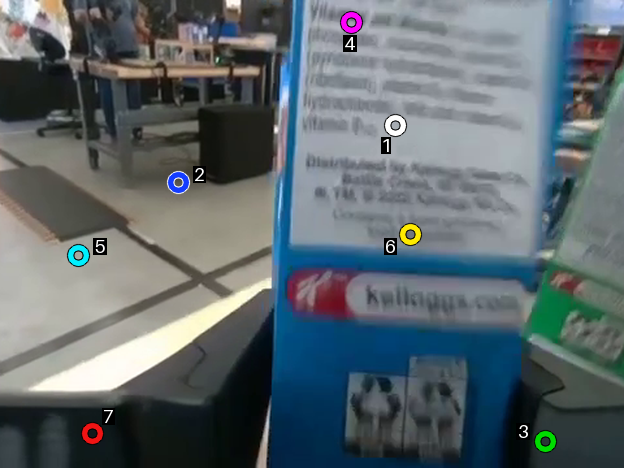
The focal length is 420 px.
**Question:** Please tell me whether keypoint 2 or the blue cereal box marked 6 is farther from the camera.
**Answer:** keypoint 2

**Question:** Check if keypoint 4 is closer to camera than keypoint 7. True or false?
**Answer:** false

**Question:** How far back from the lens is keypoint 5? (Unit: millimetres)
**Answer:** about 2231mm

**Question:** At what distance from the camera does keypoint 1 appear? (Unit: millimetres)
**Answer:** about 62mm

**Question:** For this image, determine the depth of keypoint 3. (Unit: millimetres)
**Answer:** about 58mm

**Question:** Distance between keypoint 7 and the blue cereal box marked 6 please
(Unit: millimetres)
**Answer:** about 46mm

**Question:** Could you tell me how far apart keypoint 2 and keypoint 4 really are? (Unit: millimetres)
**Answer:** about 3475mm

